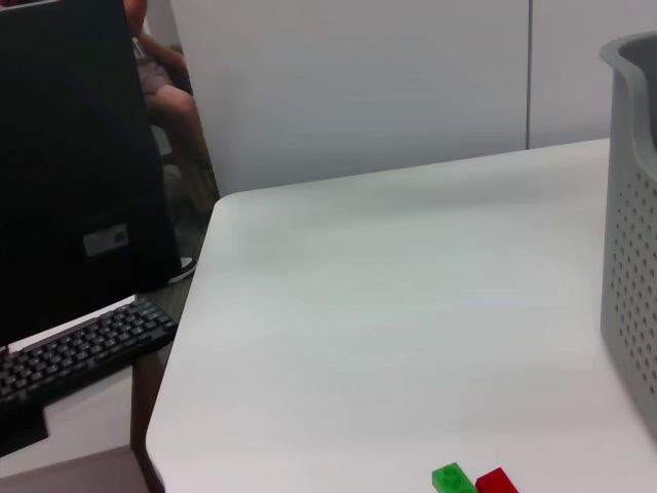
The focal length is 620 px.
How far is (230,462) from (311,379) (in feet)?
0.263

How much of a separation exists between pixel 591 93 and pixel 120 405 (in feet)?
2.174

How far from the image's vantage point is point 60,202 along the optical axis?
0.666m

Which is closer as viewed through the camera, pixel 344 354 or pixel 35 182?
pixel 344 354

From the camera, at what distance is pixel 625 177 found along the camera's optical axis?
13.38 inches

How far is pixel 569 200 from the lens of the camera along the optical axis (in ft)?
1.964

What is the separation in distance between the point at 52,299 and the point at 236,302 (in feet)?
1.012

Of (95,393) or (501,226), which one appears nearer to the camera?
(501,226)

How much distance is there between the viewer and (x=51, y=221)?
0.671 metres

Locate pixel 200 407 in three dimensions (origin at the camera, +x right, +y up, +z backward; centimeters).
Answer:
(-9.0, -10.6, -42.1)

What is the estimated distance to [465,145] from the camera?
2.492 ft

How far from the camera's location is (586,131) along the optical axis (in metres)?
0.754

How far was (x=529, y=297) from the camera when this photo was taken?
474 millimetres

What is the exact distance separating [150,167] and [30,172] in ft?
0.403

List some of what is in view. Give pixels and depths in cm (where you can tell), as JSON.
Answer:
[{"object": "red block", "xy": [495, 481]}, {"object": "green block", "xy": [449, 478]}, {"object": "bin wall", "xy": [631, 205], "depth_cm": 33.7}]

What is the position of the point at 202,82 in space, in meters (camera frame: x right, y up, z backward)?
(-0.153, 0.194, -0.726)

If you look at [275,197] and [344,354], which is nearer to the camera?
[344,354]

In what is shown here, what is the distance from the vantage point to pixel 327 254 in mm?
574
